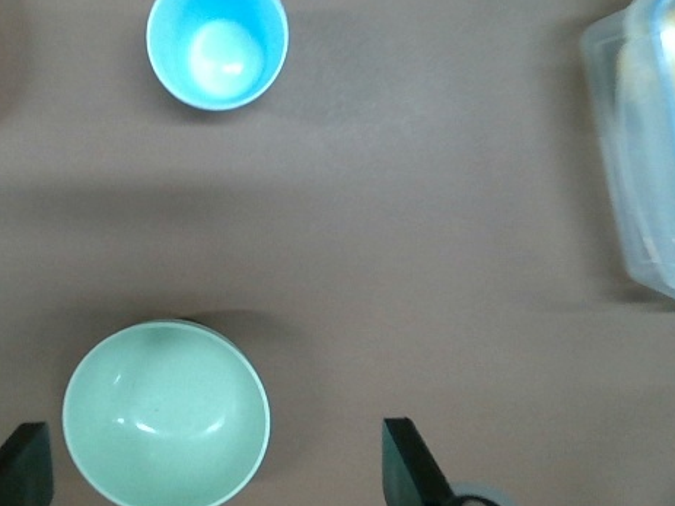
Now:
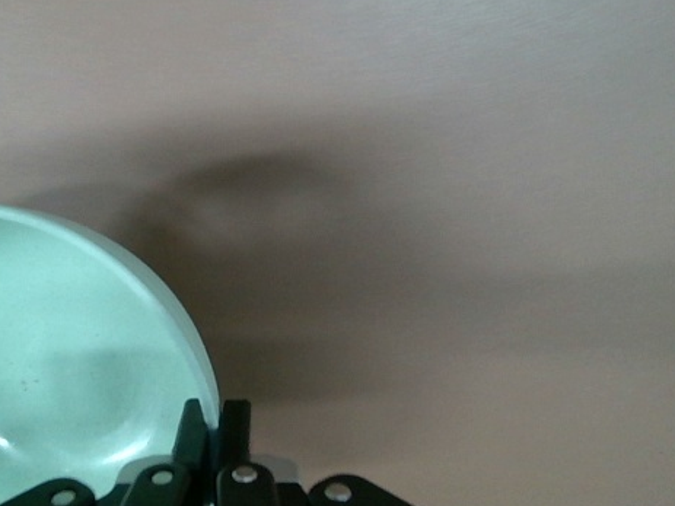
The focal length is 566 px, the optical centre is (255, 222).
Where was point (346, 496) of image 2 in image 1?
on the gripper
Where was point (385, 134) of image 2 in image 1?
[174, 271]
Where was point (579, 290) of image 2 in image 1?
[260, 364]
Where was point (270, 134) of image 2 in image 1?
[115, 260]
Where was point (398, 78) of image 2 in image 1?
[184, 244]
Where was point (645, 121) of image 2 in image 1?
[294, 286]
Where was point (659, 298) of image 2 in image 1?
[297, 373]
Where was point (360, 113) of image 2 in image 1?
[163, 258]
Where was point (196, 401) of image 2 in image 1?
on the gripper
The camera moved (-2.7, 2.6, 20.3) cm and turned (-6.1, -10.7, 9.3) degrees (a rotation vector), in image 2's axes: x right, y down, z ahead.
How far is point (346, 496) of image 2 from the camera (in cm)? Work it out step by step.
Match in image 1: it moves with the camera, so can't triangulate
Depth by eye ≈ 10.7 cm
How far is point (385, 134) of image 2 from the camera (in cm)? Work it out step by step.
Match in image 1: (174, 271)
Lens distortion: small
With the camera's turn undone = (174, 271) rotated by (6.1, 10.7, -9.3) degrees = (284, 214)
Shift in x = 284 − 385 = -101 px
Pixels from centre = 284 − 255 = 29 px
Depth = (focal length × move right − pixels from centre × move ahead) ÷ shift = (566 × (-2.7) − 29 × 20.3) ÷ (-101) = (-1528.2 − 588.7) ÷ (-101) = -2116.9 ÷ (-101) = 21.0 cm
